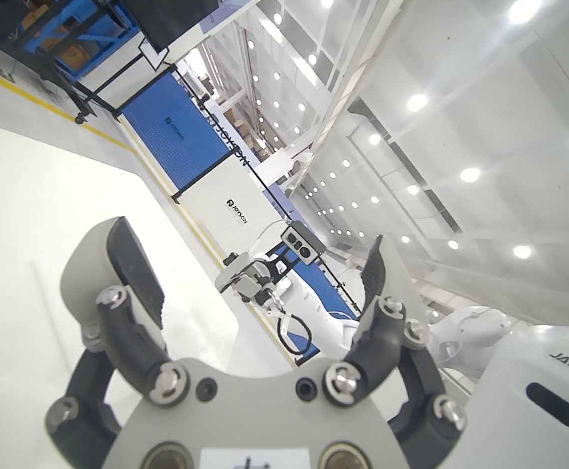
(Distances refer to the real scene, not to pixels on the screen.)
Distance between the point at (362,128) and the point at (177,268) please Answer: about 583.7 centimeters
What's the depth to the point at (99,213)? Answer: about 43.1 centimeters
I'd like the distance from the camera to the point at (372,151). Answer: about 572.0 centimeters
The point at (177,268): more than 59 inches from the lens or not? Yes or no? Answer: no
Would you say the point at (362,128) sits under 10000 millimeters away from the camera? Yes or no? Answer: yes
